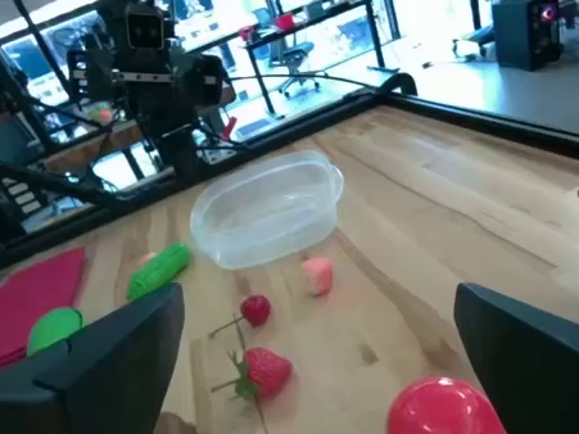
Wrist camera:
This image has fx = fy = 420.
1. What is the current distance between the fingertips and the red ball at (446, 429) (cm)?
That's about 11.4cm.
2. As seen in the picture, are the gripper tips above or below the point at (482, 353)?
The gripper tips appear above the point at (482, 353) in the picture.
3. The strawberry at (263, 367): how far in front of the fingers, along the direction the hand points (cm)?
Still 13.1cm.
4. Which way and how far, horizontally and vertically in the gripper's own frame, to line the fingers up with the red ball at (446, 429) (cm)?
To line the gripper up with the red ball at (446, 429) in its own frame, it should move 5.6cm right and 8.9cm down.
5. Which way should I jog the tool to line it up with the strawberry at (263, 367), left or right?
For the strawberry at (263, 367), it's left.
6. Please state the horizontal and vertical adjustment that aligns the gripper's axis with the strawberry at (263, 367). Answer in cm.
It's 3.0cm left and 12.5cm down in the gripper's frame.
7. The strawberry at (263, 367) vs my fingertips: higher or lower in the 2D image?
The strawberry at (263, 367) is lower in the 2D image.
